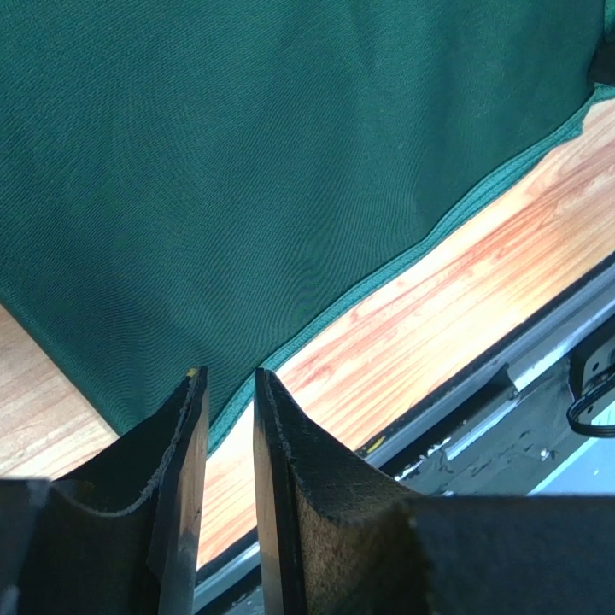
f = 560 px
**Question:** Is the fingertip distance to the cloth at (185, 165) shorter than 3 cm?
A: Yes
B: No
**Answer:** B

